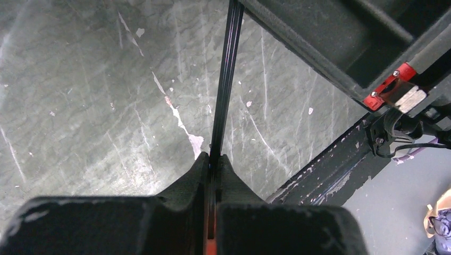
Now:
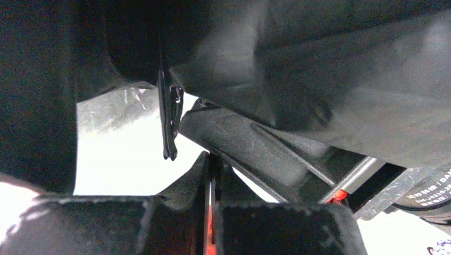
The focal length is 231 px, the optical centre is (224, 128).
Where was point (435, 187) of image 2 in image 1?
out of view
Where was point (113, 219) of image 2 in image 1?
on the gripper
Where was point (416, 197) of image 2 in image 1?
out of view
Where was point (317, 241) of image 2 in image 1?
on the gripper
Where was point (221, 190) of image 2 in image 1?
on the gripper
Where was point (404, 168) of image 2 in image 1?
out of view
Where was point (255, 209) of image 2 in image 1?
on the gripper
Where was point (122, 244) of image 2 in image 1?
on the gripper
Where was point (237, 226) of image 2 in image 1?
on the gripper
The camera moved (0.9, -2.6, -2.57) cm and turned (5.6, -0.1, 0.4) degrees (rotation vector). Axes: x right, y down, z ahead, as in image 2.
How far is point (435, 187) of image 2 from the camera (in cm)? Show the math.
Same point in image 1: out of view, so can't triangulate
Estimated depth: about 11.2 cm
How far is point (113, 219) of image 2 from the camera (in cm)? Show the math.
Same point in image 1: it moves with the camera, so can't triangulate
Estimated depth: about 3.3 cm
